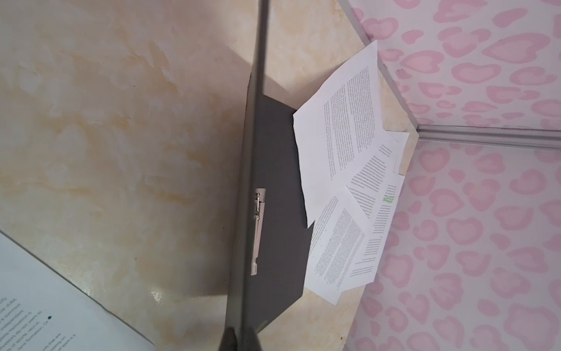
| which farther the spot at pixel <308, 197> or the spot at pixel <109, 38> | the spot at pixel <308, 197> |
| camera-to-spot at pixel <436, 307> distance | 0.727 meters |
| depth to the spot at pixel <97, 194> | 0.228 meters |
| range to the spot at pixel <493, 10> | 0.447 meters |
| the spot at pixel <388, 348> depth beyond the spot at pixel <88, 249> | 0.526 meters |
